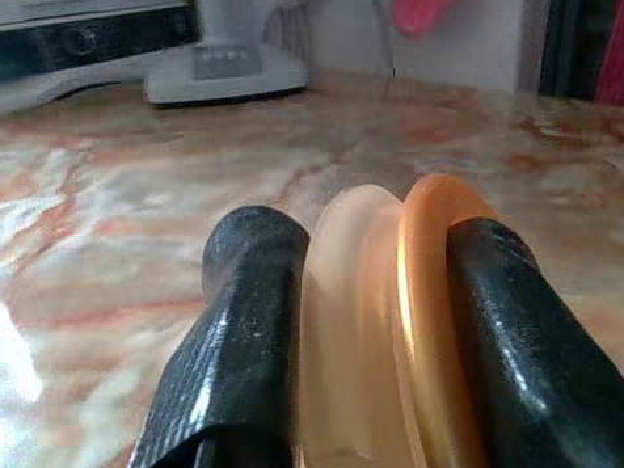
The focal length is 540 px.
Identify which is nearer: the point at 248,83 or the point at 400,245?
the point at 400,245

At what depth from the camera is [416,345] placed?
7.0cm

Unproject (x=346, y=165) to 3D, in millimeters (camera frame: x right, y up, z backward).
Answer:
(36, 69, -530)

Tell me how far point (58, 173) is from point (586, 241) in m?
0.50

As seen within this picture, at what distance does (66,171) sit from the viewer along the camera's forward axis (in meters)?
0.55

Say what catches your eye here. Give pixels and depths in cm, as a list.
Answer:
- disc [391,361]: 7.3 cm

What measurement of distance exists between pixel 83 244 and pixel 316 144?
0.908 ft

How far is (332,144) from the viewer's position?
1.936 ft

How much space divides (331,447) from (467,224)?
43 millimetres

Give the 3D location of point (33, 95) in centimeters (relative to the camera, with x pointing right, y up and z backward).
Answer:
(-49.6, 24.9, -95.1)

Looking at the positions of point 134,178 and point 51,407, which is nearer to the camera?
point 51,407

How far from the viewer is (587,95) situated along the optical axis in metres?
0.77

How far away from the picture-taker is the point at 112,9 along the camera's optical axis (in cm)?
101.4

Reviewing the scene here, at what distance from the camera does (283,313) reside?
0.07 metres

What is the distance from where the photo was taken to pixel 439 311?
2.91 inches

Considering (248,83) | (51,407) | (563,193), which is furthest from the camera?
(248,83)

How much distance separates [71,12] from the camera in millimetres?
967

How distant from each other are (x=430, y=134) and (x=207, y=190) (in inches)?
10.81
